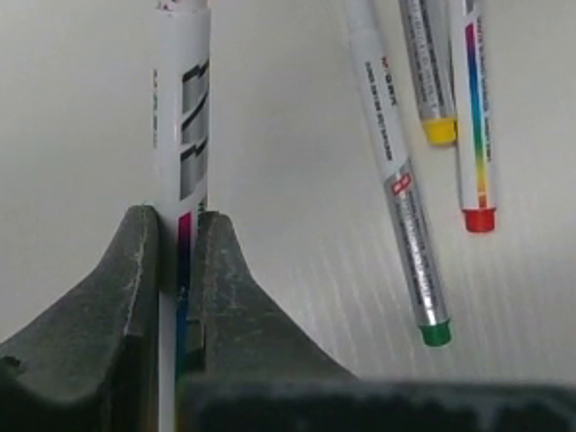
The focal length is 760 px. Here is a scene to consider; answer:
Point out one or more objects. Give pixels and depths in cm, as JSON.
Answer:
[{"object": "pale pen", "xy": [183, 37], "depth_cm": 12.8}]

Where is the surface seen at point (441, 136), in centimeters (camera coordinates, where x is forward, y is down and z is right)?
(23.4, -2.4, 4.6)

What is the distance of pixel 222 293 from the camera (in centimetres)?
10.1

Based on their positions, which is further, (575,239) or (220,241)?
(575,239)

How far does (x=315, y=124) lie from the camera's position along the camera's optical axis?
0.235m

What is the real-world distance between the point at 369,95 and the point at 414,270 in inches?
2.20

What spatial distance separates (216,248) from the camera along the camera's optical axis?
0.120m

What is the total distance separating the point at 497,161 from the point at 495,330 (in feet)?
0.179

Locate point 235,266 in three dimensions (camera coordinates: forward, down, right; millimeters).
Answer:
(113, 7, -8)

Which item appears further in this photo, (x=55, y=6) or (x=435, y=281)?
(x=435, y=281)

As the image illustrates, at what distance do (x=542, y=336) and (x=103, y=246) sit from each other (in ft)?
0.470

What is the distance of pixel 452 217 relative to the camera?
0.807ft

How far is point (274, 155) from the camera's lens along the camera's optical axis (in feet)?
0.772

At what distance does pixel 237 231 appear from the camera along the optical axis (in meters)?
0.238

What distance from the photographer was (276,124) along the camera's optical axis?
23.4 cm

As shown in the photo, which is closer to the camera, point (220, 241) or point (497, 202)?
point (220, 241)

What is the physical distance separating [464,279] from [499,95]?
0.195 ft

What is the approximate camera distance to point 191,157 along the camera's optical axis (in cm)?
13.5
